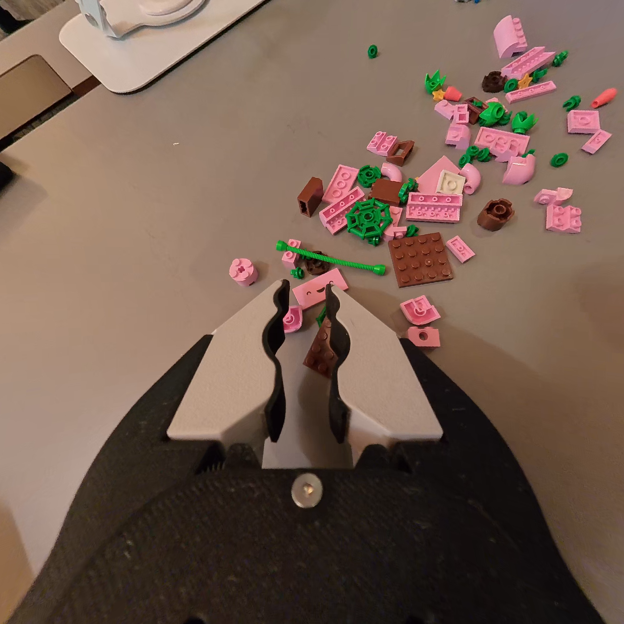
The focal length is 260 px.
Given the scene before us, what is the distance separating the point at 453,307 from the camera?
0.505 ft

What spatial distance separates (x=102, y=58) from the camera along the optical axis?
0.264 meters

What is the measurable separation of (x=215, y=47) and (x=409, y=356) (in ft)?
1.124

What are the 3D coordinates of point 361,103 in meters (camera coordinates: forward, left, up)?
(0.210, -0.039, 0.167)

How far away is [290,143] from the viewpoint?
8.15 inches

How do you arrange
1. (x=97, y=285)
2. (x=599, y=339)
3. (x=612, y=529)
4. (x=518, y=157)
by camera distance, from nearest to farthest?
(x=612, y=529) < (x=599, y=339) < (x=518, y=157) < (x=97, y=285)

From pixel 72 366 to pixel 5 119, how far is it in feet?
0.930

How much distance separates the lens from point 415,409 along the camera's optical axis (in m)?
0.070

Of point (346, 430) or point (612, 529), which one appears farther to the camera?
point (612, 529)

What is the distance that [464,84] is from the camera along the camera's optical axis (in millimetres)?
203

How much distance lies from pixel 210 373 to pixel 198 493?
0.036 meters

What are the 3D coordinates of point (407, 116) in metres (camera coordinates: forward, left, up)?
(0.200, -0.073, 0.150)

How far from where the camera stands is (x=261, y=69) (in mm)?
236

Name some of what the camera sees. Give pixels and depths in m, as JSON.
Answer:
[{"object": "grey table", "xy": [168, 202], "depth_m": 0.204}, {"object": "green bar", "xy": [330, 258], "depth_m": 0.163}, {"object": "small brown studded plate", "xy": [320, 351], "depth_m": 0.151}, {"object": "brown square plate", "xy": [420, 258], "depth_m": 0.162}]

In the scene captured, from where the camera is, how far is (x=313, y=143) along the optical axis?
0.204m

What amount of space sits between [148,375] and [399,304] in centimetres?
16.2

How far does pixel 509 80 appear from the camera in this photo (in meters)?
0.190

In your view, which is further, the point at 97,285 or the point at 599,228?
the point at 97,285
